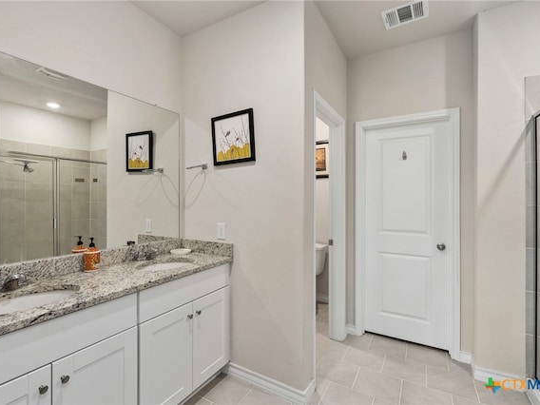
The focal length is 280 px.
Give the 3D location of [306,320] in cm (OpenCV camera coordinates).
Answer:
(24, 77, 183)

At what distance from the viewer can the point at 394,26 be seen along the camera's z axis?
88.2 inches

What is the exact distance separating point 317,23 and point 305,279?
71.0 inches

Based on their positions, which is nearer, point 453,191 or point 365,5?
point 365,5

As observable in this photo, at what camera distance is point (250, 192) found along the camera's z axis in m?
1.98

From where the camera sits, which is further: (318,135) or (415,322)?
(318,135)

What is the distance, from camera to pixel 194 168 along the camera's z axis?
2257 mm

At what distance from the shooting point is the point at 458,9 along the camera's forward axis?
206 centimetres

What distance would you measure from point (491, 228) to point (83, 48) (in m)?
2.98

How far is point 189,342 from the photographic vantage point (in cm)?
170

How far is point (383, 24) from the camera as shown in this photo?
222 centimetres

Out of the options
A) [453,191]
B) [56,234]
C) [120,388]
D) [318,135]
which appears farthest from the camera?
[318,135]

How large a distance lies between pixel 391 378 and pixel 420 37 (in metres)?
2.75

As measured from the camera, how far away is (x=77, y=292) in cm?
127

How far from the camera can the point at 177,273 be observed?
5.26ft

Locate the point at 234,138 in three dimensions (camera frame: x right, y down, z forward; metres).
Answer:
(-0.26, -0.47, 2.03)

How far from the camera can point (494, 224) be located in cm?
204

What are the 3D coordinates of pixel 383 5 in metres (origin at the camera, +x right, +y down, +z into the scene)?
(0.80, -1.40, 2.01)

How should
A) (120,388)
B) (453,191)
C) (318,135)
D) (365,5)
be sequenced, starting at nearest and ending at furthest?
(120,388) < (365,5) < (453,191) < (318,135)

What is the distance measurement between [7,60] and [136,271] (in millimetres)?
1287

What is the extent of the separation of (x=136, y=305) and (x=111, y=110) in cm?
131

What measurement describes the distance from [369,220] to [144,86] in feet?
7.48

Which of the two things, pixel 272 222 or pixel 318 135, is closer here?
pixel 272 222
